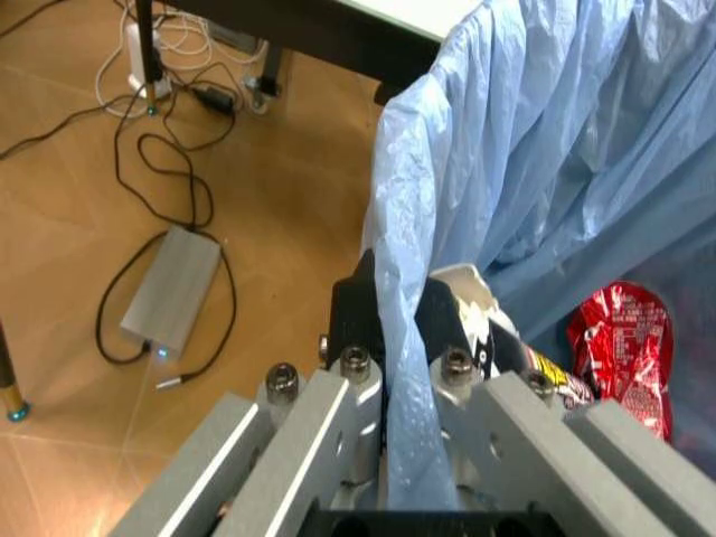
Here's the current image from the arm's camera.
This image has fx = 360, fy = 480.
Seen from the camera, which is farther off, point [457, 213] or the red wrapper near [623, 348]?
The red wrapper near [623, 348].
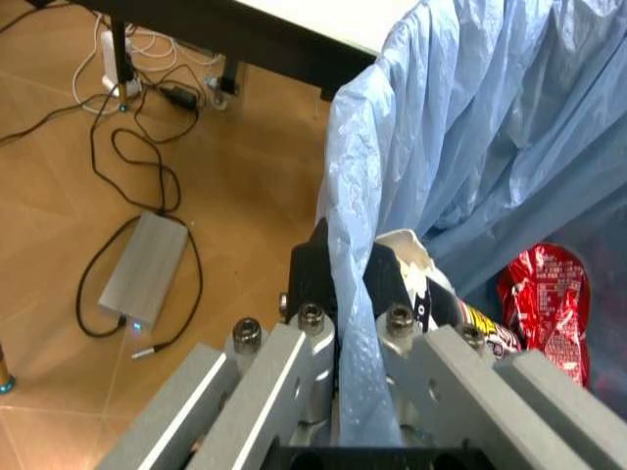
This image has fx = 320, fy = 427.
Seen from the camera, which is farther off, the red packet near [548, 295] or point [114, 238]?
Point [114, 238].
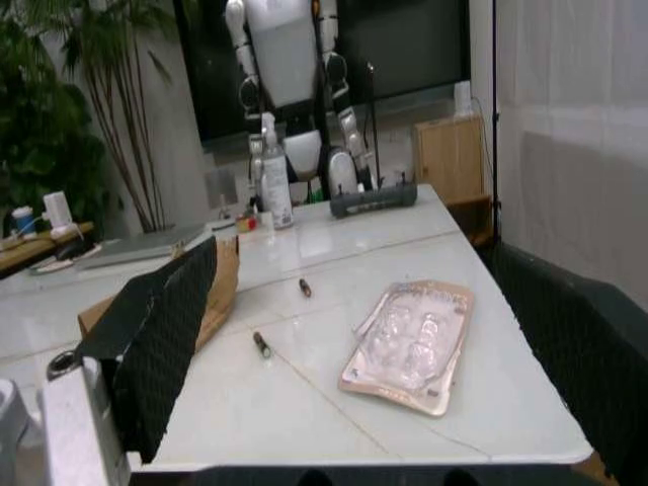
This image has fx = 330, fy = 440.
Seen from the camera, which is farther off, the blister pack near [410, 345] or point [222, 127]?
Point [222, 127].
